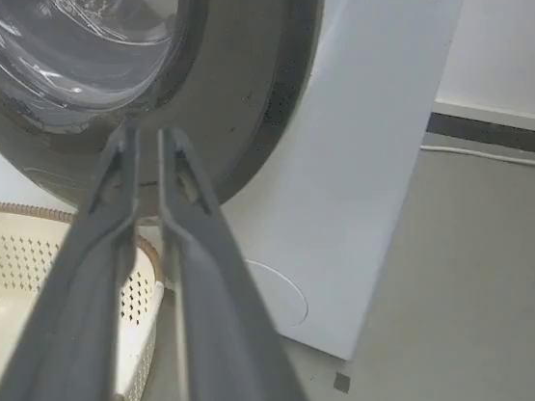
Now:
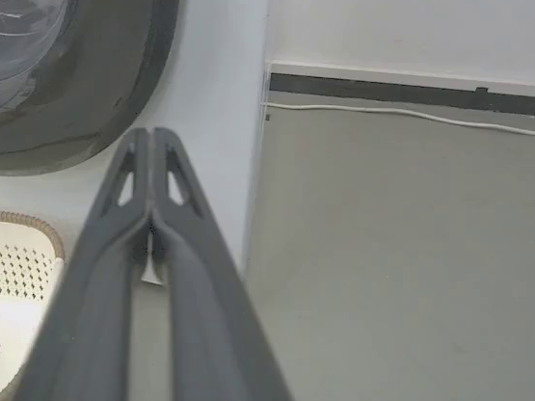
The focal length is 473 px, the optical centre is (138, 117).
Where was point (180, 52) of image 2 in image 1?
[331, 75]
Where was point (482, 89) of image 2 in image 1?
out of view
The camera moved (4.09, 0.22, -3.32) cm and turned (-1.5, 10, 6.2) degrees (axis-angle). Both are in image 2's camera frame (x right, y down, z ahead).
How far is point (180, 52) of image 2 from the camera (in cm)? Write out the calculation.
In image 1: (331, 75)
Lens distortion: small
Corrected for the turn = (331, 75) rotated by (1.5, -10, -6.2) degrees = (235, 50)
Disparity in x = 235 − 180 = 55 px
Pixels from centre = 235 − 138 = 97 px
Depth = (focal length × move right − pixels from centre × move ahead) ÷ disparity = (473 × 4.09 − 97 × (-3.32)) ÷ 55 = (1934.57 − (-322.04)) ÷ 55 = 2256.61 ÷ 55 = 41.0 cm
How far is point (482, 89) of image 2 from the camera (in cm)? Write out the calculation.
In image 1: out of view, so can't triangulate
Depth ≈ 87.1 cm
